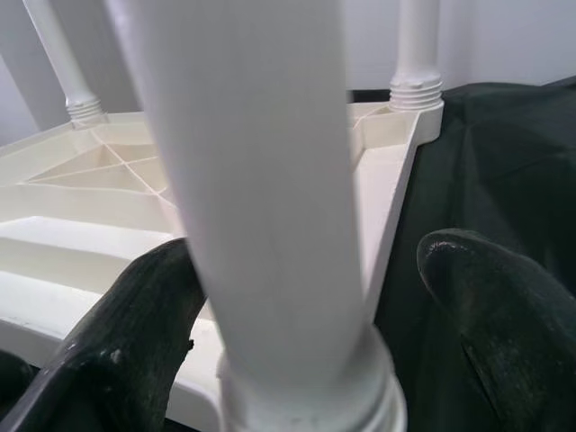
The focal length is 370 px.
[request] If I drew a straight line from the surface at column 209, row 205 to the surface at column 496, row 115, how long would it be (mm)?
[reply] 383 millimetres
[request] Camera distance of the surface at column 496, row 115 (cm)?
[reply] 35.9 centimetres
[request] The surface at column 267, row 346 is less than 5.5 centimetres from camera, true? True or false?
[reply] False
